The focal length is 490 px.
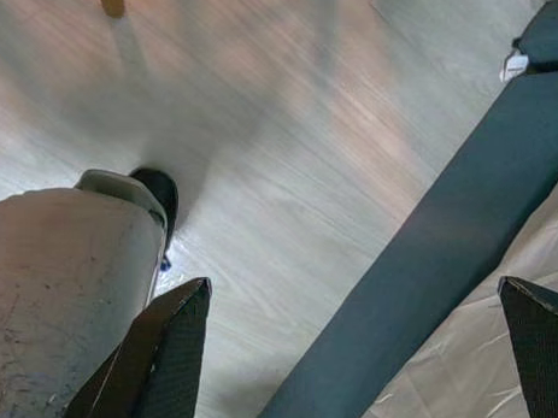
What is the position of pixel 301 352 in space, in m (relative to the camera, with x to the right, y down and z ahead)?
(0.035, 0.219, 0.738)

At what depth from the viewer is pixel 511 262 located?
1.558 ft

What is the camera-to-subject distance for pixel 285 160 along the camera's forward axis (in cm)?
68.2

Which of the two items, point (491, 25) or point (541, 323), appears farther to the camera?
point (491, 25)

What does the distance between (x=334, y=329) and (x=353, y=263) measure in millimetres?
103

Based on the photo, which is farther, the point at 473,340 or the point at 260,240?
the point at 260,240

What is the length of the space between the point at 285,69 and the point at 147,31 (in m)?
0.174

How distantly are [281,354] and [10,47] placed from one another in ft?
1.743

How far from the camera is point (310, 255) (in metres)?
0.718

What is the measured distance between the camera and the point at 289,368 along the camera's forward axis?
0.737 meters

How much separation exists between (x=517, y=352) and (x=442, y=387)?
376 millimetres

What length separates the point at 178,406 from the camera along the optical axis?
8.6 cm

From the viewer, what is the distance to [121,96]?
626 mm

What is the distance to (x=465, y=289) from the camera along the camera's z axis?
53.4 cm

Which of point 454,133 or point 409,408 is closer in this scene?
point 409,408

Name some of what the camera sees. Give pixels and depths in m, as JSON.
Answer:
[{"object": "light wood floor", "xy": [292, 106], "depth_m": 0.668}]

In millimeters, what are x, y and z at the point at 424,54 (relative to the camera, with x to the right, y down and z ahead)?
(206, -217, 686)

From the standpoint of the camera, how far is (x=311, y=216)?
0.706 metres
